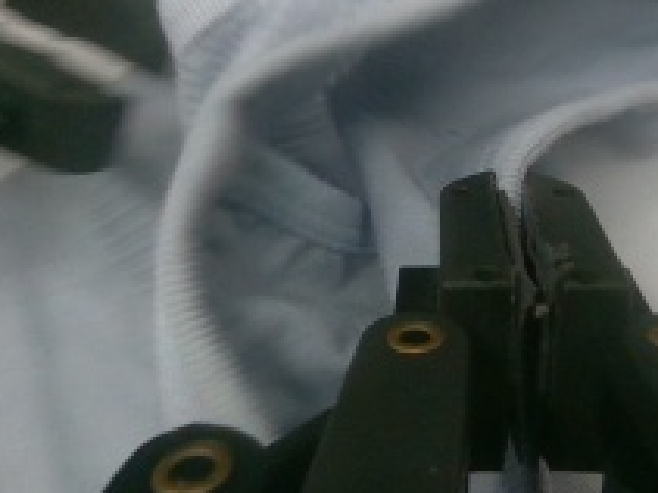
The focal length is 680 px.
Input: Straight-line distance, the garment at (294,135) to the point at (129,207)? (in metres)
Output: Close to 0.082m.
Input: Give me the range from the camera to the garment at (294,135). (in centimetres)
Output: I'd say 17.3cm.
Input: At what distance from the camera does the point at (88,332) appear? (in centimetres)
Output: Around 21.6cm.
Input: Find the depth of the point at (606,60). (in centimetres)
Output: Close to 16.9cm.
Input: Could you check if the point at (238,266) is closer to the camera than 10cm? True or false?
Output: False
